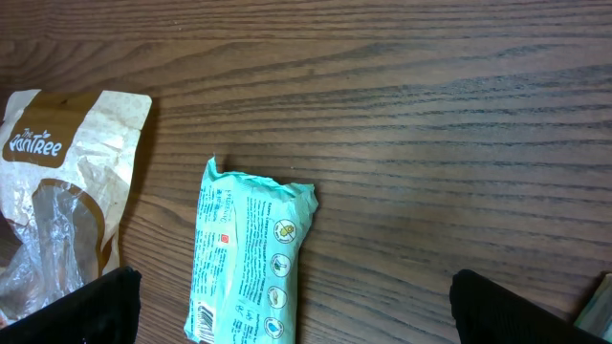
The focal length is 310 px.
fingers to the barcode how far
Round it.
5 inches
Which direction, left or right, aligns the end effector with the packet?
left
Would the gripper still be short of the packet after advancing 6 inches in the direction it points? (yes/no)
no
